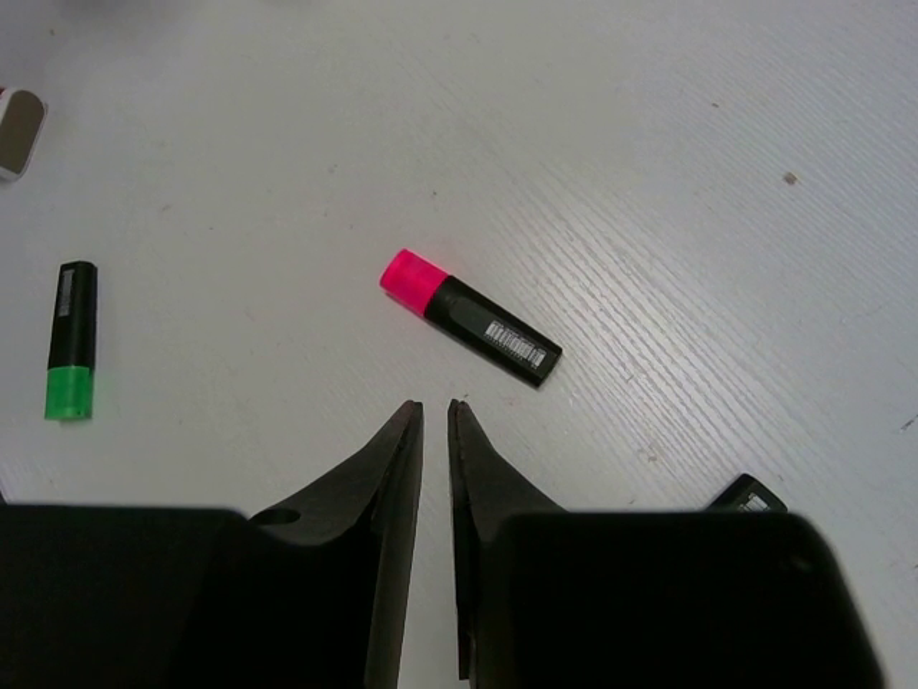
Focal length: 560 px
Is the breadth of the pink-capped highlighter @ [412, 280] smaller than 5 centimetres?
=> yes
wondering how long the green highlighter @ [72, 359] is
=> about 10.6 centimetres
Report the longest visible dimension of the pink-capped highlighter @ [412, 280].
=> about 10.5 centimetres
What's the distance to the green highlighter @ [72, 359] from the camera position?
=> about 35.5 centimetres
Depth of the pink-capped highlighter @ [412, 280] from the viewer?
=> about 30.5 centimetres
